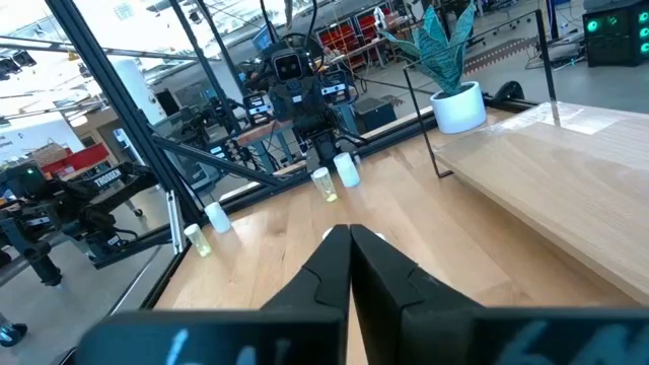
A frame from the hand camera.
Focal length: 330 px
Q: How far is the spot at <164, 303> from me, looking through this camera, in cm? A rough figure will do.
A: approximately 52 cm
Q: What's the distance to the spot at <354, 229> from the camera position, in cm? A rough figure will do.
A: approximately 10 cm
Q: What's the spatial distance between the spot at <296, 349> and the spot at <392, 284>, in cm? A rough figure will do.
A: approximately 4 cm
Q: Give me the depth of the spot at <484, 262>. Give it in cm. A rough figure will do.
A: approximately 32 cm
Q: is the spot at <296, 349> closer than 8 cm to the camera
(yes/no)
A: yes
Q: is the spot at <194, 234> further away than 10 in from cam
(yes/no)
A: yes
